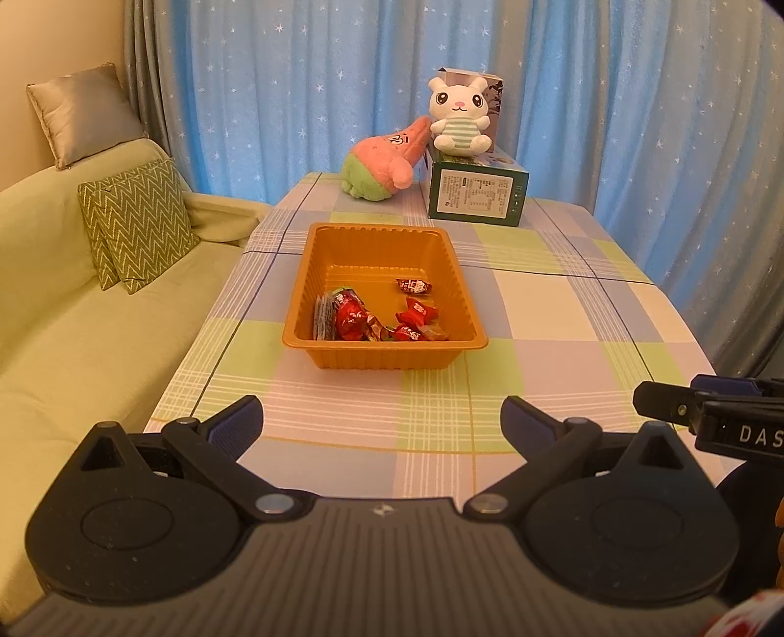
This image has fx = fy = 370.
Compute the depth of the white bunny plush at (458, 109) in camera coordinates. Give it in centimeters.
64.5 centimeters
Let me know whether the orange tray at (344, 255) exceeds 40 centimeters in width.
No
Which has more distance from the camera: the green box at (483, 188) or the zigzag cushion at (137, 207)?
The zigzag cushion
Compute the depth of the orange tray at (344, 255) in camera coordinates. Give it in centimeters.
57.4 centimeters
